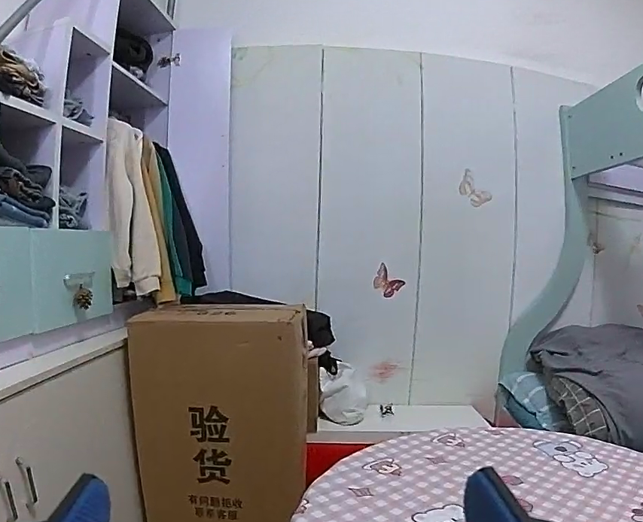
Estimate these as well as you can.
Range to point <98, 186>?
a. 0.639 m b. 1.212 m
b. 1.212 m
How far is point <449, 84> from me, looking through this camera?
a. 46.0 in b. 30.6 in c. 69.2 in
c. 69.2 in
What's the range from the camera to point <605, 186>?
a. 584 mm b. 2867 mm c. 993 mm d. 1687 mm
d. 1687 mm
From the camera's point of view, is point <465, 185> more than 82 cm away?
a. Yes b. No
a. Yes
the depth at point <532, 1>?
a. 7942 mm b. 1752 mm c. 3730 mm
b. 1752 mm
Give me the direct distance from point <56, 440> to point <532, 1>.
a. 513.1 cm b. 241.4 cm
b. 241.4 cm
